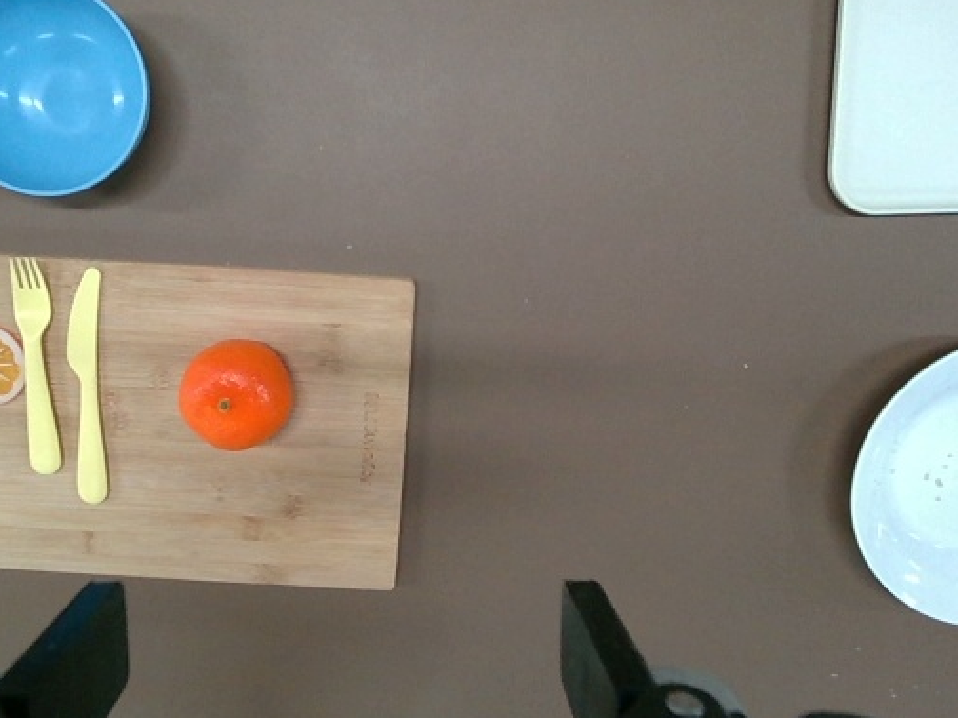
Input: Tell me the distance from the viewpoint to the board at (328, 484).
Output: 55.1 cm
Input: By how much should the gripper move forward to bring its tips level with the orange at (235, 393)?
Output: 31.6 cm
Input: Measure the sideways offset of the orange at (235, 393) from the jaws.
Output: left 9.3 cm
Input: Could you tell me how far to the left or right the board at (328, 484) is from the fingers?
Output: left 3.8 cm
